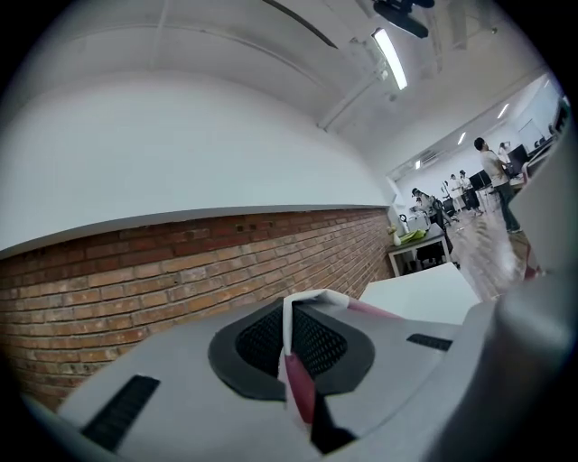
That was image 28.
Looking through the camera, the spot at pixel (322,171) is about 1.149m away.
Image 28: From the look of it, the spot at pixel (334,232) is 1.136m from the camera.
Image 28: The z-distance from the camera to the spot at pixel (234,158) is 0.648m.
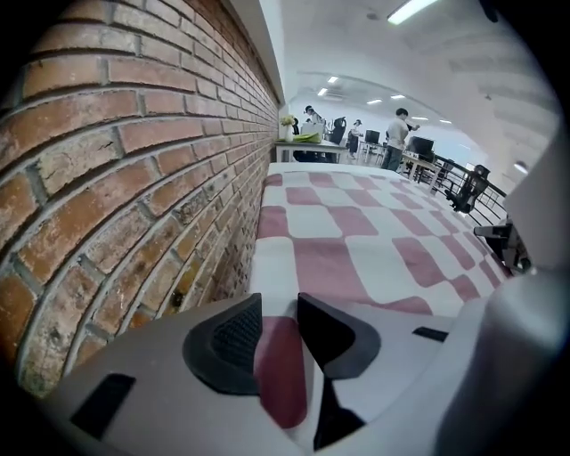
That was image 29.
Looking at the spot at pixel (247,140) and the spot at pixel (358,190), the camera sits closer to the spot at pixel (358,190).
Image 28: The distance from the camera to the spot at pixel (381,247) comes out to 1.710m.
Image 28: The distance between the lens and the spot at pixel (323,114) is 1.872m.
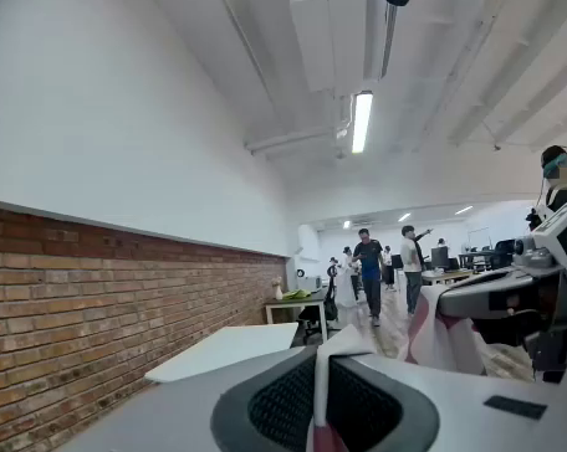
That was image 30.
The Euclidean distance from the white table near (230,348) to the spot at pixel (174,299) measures 0.525m.
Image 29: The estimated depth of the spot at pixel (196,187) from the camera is 0.294m.
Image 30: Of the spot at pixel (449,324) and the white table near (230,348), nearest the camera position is the spot at pixel (449,324).
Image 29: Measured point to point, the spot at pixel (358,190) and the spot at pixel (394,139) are 3.170m apart.
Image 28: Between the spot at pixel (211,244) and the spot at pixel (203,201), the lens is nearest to the spot at pixel (203,201).
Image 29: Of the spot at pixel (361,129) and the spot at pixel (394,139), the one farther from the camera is the spot at pixel (361,129).
